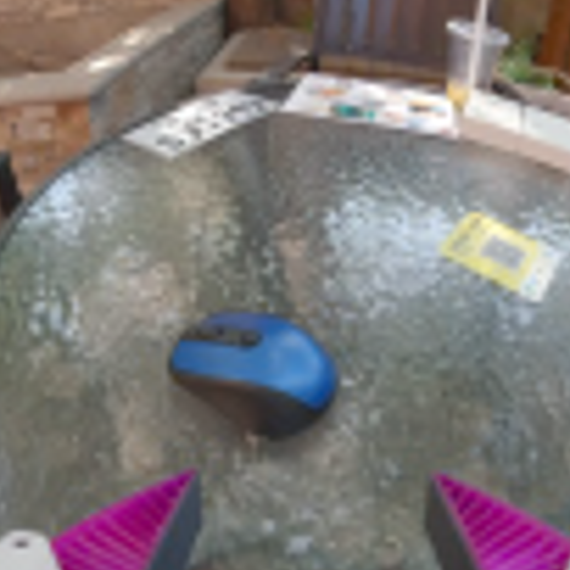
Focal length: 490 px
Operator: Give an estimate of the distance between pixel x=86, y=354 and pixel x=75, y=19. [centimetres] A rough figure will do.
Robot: Best guess: 358 cm.
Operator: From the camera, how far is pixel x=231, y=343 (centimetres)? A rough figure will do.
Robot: Around 24 cm.
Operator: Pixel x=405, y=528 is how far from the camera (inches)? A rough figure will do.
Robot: 8 in from the camera.
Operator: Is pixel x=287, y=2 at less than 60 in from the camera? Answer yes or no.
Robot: no
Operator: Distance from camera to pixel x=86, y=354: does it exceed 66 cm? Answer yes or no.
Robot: no
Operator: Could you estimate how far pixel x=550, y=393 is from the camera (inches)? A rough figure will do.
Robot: I'd say 10 in.
